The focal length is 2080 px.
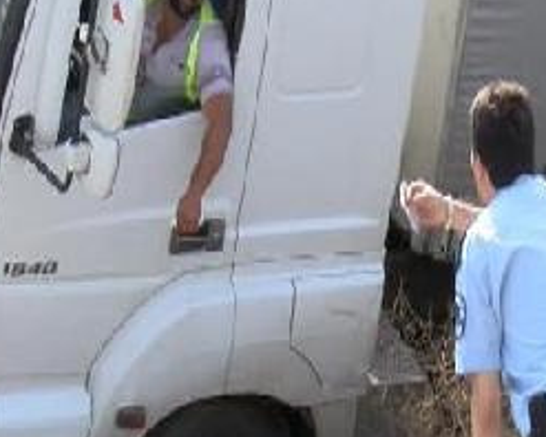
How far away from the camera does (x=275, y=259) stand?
6.24 metres

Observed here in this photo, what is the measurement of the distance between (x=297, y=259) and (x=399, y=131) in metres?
0.49

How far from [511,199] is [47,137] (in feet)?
5.55

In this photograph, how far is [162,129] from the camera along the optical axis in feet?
19.4

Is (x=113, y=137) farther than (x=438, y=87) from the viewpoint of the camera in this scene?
No

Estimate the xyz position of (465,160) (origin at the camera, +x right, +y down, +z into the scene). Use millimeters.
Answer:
(651, -198, 7023)

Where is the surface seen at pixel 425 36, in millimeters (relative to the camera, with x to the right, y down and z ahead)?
(518, -621, 7057)

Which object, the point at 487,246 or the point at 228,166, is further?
the point at 228,166

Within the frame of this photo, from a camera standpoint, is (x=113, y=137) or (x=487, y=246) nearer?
(x=487, y=246)

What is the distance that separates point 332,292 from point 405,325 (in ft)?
2.85

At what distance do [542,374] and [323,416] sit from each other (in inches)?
82.9

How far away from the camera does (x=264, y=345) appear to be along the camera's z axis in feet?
20.6

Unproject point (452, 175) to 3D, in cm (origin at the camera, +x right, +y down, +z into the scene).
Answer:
(61, -15, 704)

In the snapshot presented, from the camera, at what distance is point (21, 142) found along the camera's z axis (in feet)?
19.0

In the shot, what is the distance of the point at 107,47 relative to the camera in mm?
5622

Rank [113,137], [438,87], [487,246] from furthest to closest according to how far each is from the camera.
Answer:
1. [438,87]
2. [113,137]
3. [487,246]

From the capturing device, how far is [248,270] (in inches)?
245

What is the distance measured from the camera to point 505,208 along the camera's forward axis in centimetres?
455

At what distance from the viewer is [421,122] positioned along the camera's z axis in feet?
23.2

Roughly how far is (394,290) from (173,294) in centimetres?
135

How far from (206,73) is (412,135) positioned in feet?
4.67

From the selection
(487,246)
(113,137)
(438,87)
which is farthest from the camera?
(438,87)

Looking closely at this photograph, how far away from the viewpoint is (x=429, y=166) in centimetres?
706
